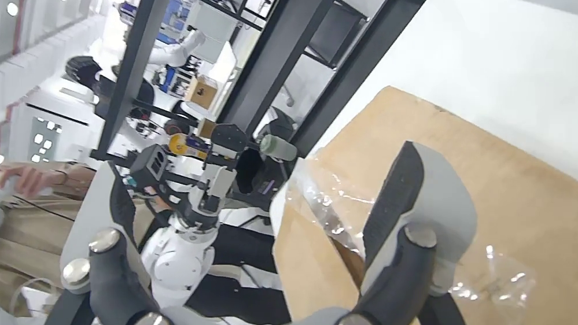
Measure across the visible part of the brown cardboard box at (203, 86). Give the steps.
True size: about 16.7 cm
Endpoints: (196, 104), (207, 77)
Size in pixels = sqrt((207 - 196)^2 + (104 - 77)^2) = 29 px
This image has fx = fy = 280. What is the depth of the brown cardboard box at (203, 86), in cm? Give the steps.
Depth = focal length * true size / size in pixels = 280 * 16.7 / 29 = 161.2 cm
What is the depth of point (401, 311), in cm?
6.5
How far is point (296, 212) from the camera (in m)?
0.324
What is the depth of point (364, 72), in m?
0.967
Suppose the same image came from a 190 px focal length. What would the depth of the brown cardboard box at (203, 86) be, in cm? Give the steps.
Depth = focal length * true size / size in pixels = 190 * 16.7 / 29 = 109.4 cm
